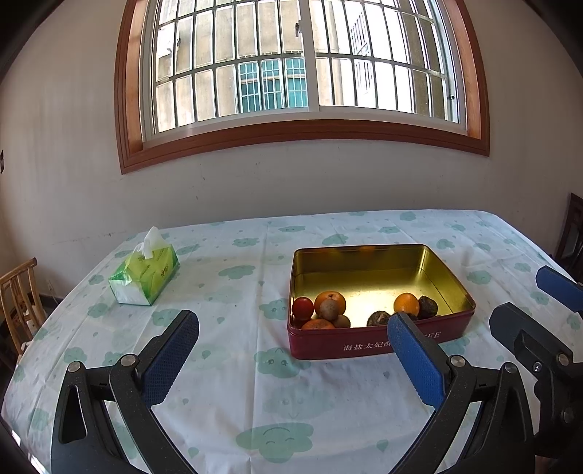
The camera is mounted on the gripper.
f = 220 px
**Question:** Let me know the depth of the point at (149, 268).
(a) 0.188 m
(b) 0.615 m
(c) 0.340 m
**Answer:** c

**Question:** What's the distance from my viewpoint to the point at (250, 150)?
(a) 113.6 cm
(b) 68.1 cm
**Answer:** b

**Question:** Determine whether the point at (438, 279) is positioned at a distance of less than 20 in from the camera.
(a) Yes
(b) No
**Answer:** a

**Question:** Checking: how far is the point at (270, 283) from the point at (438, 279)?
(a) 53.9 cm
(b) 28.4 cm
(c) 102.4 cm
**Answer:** b

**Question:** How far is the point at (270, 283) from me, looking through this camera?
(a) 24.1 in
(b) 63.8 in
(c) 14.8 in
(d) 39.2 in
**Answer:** c

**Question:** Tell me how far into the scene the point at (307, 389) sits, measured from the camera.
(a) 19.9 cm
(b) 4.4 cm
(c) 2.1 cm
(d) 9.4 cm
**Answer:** a

